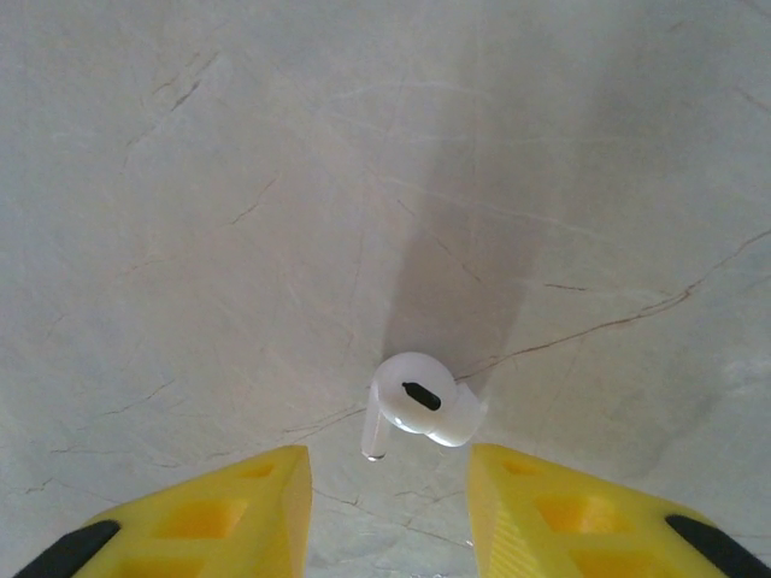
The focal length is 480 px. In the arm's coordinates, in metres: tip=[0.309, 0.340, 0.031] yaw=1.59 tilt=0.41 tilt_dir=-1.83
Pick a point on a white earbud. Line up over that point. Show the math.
White earbud: pixel (416, 396)
Going straight down, the gripper lands at: (417, 418)
Gap right in the image: about 0.003 m
Gap up in the image: about 0.013 m
Image right, in the arm's axes = (cos(yaw), sin(yaw)) = (cos(1.59), sin(1.59)) = (-0.019, 1.000)
Image up, in the arm's axes = (-sin(yaw), cos(yaw)) = (-1.000, -0.019)
Move = gap right * image right + gap up * image up = 0.003 * (-0.019, 1.000) + 0.013 * (-1.000, -0.019) = (-0.013, 0.003) m
Target = tip + move = (0.309, 0.340) + (-0.013, 0.003) = (0.296, 0.343) m
Length of the move = sqrt((-0.013)^2 + 0.003^2) = 0.013 m
Lined up before the move (within 0.02 m)? 0.013 < 0.02, so yes
